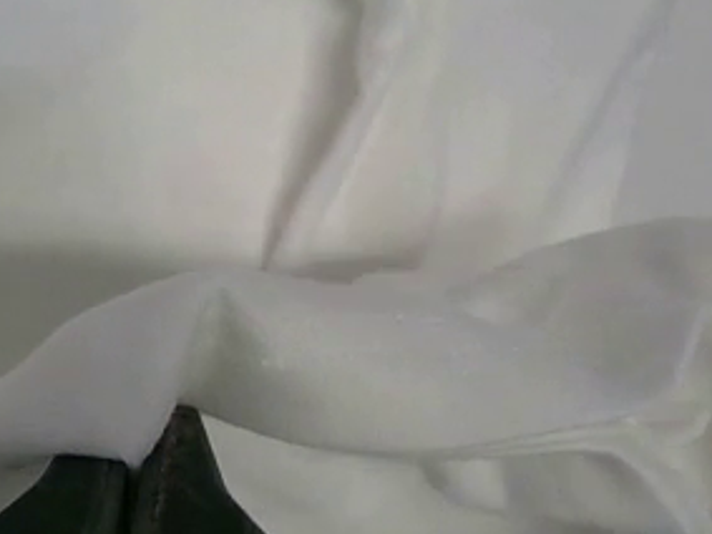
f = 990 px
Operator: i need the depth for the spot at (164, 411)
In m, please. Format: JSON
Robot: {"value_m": 0.129}
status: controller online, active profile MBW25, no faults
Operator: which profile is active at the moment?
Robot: profile MBW25
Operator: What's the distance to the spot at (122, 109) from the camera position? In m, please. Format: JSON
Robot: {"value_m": 0.224}
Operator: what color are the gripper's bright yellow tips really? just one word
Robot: black
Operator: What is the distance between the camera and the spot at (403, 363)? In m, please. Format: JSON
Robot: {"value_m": 0.143}
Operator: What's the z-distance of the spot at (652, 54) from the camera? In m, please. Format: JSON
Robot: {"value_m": 0.305}
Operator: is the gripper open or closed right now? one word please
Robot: closed
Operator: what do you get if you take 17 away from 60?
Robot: that's 43
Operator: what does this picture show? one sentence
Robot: a close-up of rumpled white fabric with folds across it, and the gripper's tips at the bottom left.
